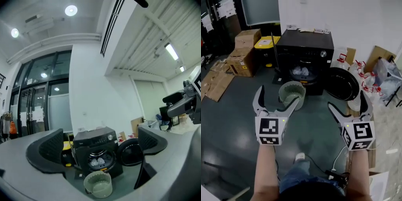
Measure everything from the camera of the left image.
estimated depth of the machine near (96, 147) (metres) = 0.63
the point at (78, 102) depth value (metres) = 1.52
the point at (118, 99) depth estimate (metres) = 1.79
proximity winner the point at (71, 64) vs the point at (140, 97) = point at (71, 64)
